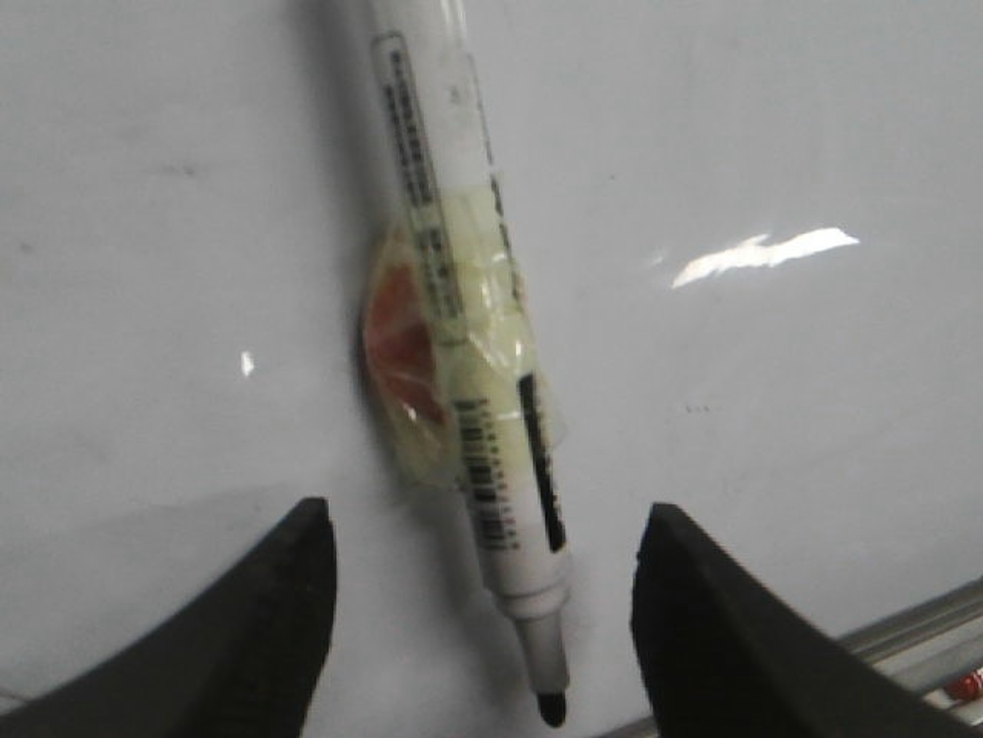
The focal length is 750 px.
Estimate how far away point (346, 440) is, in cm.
13.1
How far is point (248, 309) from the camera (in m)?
0.123
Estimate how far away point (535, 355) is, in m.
0.131
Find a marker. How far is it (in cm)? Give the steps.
Pixel: (486, 365)
Edge pixels: (433, 368), (534, 349)
Size in pixels = sqrt((534 - 433)**2 + (368 - 349)**2) = 103 px
Physical size ~ 1.8 cm
Depth = focal length * physical size / size in pixels = 750 * 1.8 / 103 = 13.1 cm
